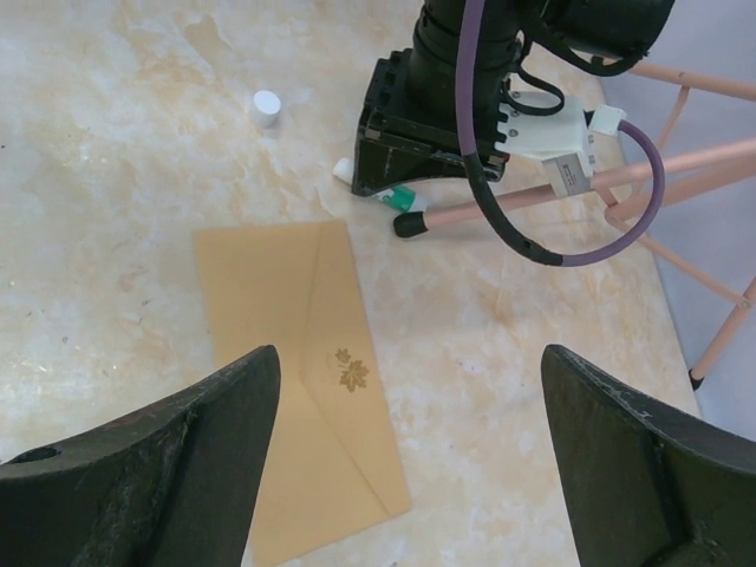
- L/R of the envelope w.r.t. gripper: left
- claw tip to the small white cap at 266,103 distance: 11.3 inches
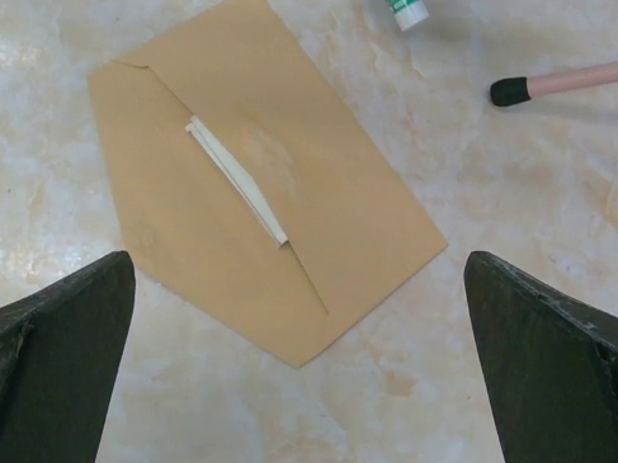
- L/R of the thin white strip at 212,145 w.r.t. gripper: left
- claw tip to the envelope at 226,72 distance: 9.3 inches
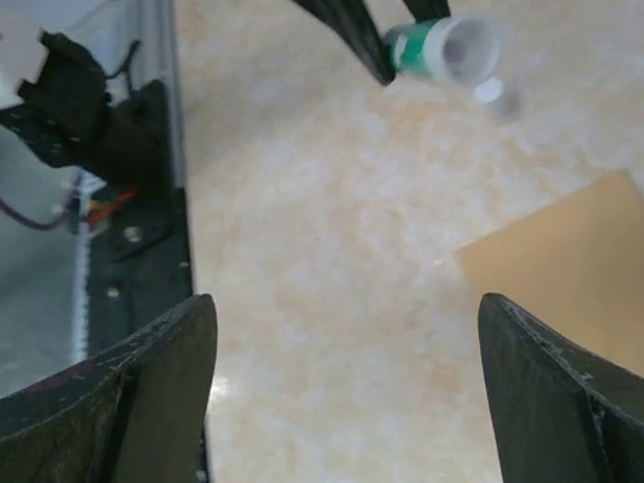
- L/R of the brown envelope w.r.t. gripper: right
